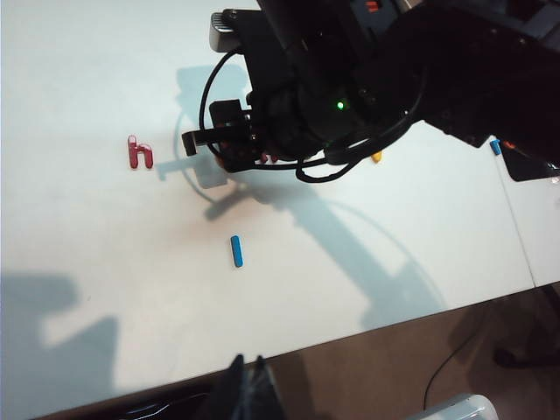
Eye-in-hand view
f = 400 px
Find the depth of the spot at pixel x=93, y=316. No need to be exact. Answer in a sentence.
The distance from the camera to the spot at pixel x=93, y=316 comes out to 334mm.

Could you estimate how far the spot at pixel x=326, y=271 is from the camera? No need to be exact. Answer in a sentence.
The camera is separated from the spot at pixel x=326, y=271 by 436mm.

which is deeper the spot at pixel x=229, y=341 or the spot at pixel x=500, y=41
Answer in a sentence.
Comparing how far the spot at pixel x=229, y=341 and the spot at pixel x=500, y=41 are from the camera, the farther is the spot at pixel x=229, y=341.

